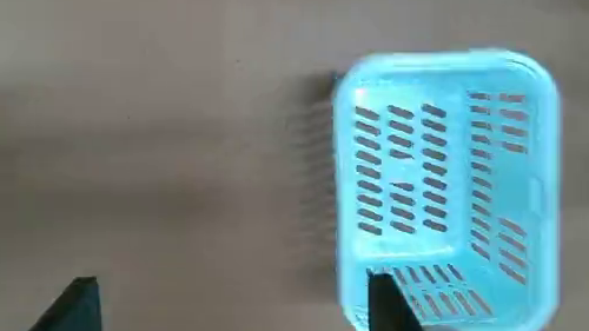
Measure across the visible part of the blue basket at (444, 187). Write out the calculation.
True size ≈ 20.5 cm
Edge pixels: (336, 206), (560, 199)
Size in pixels = sqrt((560 - 336)^2 + (206 - 199)^2) = 224 px
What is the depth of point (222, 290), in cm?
57.5
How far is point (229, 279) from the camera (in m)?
0.574
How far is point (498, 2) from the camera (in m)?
0.547
